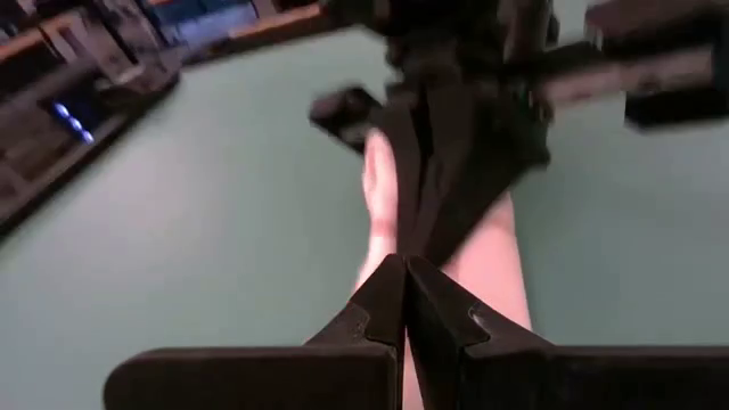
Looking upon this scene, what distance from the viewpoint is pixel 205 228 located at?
273 millimetres

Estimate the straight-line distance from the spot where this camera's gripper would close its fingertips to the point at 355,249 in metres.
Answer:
0.099

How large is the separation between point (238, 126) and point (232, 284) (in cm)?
22.4

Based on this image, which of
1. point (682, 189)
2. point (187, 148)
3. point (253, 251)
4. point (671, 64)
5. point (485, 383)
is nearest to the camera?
point (485, 383)

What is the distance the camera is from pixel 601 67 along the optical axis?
13.1cm

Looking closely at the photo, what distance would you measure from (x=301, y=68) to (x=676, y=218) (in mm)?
416

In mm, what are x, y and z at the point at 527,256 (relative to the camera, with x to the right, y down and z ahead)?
(74, 22, 169)

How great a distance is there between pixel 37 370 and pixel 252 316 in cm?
14.4

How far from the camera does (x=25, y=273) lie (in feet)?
1.010

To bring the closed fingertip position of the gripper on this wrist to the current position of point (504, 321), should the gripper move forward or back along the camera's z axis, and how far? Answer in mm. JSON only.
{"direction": "back", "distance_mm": 43}

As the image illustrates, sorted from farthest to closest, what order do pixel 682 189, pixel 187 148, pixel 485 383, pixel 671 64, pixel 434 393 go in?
pixel 187 148
pixel 682 189
pixel 671 64
pixel 434 393
pixel 485 383

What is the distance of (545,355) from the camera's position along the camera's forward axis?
35 mm

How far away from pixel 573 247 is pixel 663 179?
0.059 metres

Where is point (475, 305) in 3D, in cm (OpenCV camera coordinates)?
(2.1, 1.9, 7.2)

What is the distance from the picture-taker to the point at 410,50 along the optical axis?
0.569 feet

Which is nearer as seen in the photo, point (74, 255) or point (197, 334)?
point (197, 334)

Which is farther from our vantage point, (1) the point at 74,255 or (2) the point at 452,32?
(1) the point at 74,255

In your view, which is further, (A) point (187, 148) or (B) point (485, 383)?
(A) point (187, 148)

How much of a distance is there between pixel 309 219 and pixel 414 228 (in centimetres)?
12.5

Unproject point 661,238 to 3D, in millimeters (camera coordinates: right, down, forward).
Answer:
(124, 13, 154)

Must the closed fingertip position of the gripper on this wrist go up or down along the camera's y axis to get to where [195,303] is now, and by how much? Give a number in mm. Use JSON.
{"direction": "down", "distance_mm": 38}

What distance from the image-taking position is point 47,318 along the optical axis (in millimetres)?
254

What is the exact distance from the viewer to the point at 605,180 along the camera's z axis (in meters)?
0.186

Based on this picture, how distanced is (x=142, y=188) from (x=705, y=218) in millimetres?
416

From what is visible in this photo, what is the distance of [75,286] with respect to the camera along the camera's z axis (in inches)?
10.70

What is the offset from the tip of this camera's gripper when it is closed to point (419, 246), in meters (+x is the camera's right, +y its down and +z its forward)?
(0.007, -0.006, 0.015)

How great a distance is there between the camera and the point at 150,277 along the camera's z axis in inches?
9.89
